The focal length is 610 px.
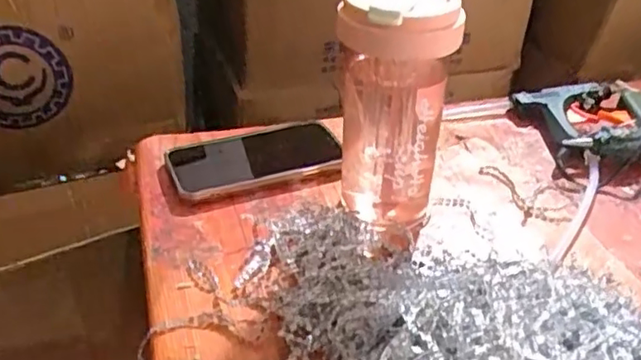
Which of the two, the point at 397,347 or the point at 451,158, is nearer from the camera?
the point at 397,347

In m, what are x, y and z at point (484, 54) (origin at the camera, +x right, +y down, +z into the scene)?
(0.465, -0.356, 1.711)

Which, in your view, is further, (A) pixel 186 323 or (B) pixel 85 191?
(B) pixel 85 191

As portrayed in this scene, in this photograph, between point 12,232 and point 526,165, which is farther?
point 12,232

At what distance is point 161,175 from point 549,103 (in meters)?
0.39

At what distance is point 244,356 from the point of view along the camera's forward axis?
36.8 cm

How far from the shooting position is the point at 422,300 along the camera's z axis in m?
0.32

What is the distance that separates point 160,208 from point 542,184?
1.060ft

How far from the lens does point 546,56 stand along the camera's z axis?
172.2 cm

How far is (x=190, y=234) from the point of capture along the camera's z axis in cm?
46.5

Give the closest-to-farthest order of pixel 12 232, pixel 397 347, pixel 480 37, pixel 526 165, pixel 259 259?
1. pixel 397 347
2. pixel 259 259
3. pixel 526 165
4. pixel 12 232
5. pixel 480 37

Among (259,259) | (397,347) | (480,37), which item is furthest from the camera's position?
(480,37)

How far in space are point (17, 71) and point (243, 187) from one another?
784 millimetres

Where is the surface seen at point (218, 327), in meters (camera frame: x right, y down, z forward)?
(-0.064, 0.092, 0.385)

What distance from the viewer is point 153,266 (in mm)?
434

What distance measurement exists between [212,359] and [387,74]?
22.1 cm

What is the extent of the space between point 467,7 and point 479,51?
0.16m

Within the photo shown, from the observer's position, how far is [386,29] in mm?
371

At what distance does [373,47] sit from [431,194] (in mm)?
163

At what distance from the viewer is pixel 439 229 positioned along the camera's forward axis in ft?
1.55

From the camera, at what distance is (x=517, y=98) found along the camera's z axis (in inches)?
24.97

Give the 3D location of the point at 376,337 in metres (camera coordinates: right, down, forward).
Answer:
(0.031, 0.088, 0.342)

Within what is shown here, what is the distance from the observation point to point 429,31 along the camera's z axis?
0.37m
